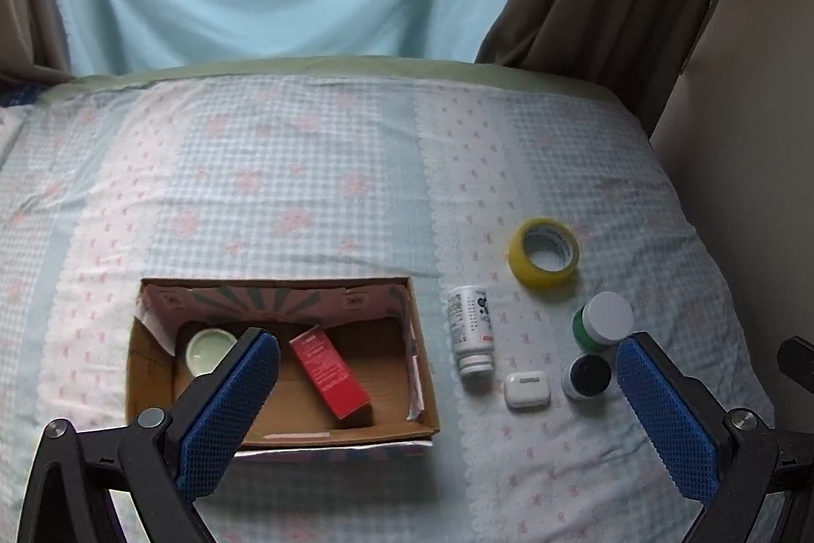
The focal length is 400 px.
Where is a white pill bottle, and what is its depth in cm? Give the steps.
Location: (469, 310)
Opposite edges: (451, 333), (491, 328)
Span in pixels = sqrt((491 - 451)^2 + (333 - 328)^2) = 40 px
True span ≈ 4.8 cm
Distance from the camera = focal length * true span / span in pixels = 400 * 4.8 / 40 = 48.0 cm
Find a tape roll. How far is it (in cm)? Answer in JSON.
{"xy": [541, 236], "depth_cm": 59.5}
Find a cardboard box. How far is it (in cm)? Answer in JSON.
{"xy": [371, 322], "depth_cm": 48.1}
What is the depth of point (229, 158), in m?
0.589
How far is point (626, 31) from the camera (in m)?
0.845
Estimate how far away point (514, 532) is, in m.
0.346
